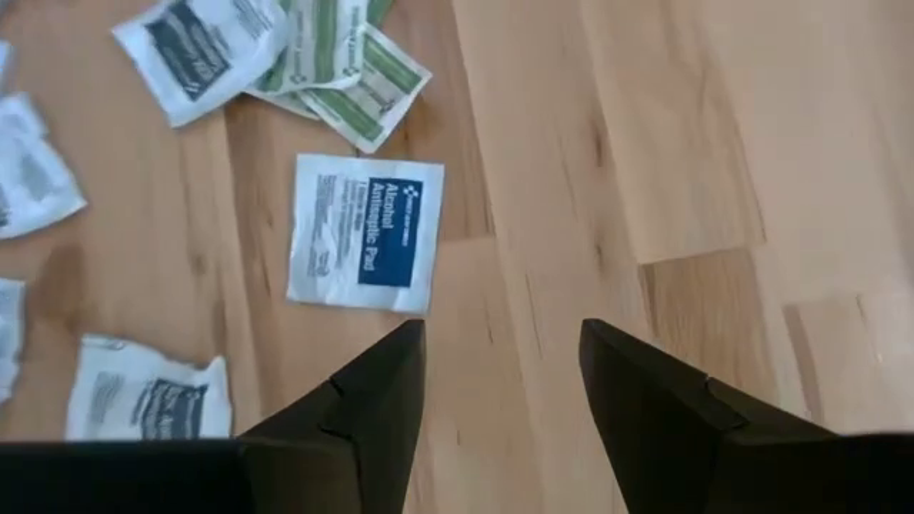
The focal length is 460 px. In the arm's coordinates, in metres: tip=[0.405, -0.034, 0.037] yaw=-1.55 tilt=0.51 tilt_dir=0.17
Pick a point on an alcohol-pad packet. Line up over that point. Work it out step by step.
Alcohol-pad packet: pixel (204, 44)
Where the gripper would land: (509, 332)
Gap right in the image: about -0.107 m
Gap up in the image: about 0.100 m
Image right, in the arm's axes = (cos(yaw), sin(yaw)) = (cos(-1.55), sin(-1.55)) = (0.021, -1.000)
Image up, in the arm's axes = (-sin(yaw), cos(yaw)) = (1.000, 0.021)
Move = gap right * image right + gap up * image up = -0.107 * (0.021, -1.000) + 0.100 * (1.000, 0.021) = (0.098, 0.109) m
Goal = tip + move = (0.405, -0.034) + (0.098, 0.109) = (0.503, 0.075) m
Distance to move = sqrt(0.098^2 + 0.109^2) = 0.147 m
Already lined up (within 0.02 m)? 0.147 >= 0.02, so no
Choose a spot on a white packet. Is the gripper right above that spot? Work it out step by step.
White packet: pixel (366, 200)
Where the gripper would land: (509, 332)
Gap right in the image: about -0.048 m
Gap up in the image: about 0.044 m
Image right, in the arm's axes = (cos(yaw), sin(yaw)) = (cos(-1.55), sin(-1.55)) = (0.021, -1.000)
Image up, in the arm's axes = (-sin(yaw), cos(yaw)) = (1.000, 0.021)
Move = gap right * image right + gap up * image up = -0.048 * (0.021, -1.000) + 0.044 * (1.000, 0.021) = (0.043, 0.049) m
Goal = tip + move = (0.405, -0.034) + (0.043, 0.049) = (0.448, 0.015) m
Distance to move = sqrt(0.043^2 + 0.049^2) = 0.065 m
Lined up (within 0.02 m)? 0.065 >= 0.02, so no
